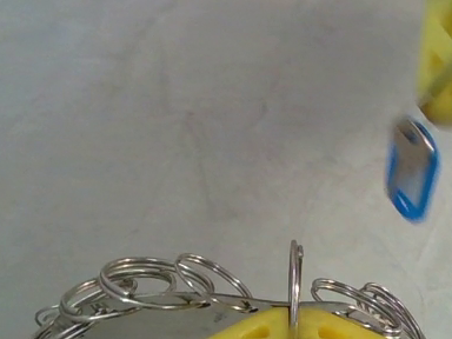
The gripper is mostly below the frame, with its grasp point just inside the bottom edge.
does the gripper need to shift left to line up with the blue key at 412,168
no

Robot, how far forward along the gripper's axis is the blue key at 412,168 from your fingertips?
7.4 centimeters

